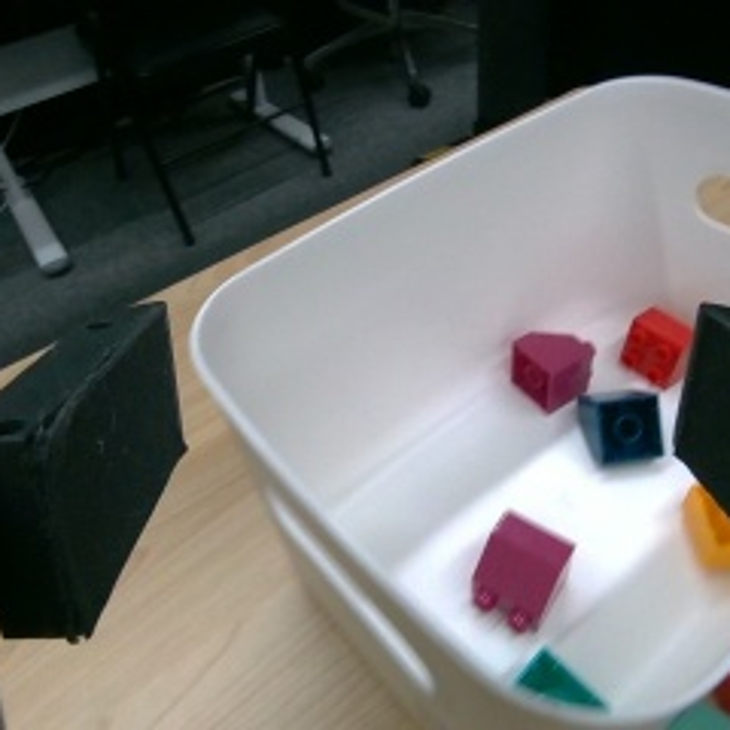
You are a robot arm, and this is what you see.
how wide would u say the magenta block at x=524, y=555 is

3.2 cm

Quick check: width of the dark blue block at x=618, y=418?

3.6 cm

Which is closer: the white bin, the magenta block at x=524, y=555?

The magenta block

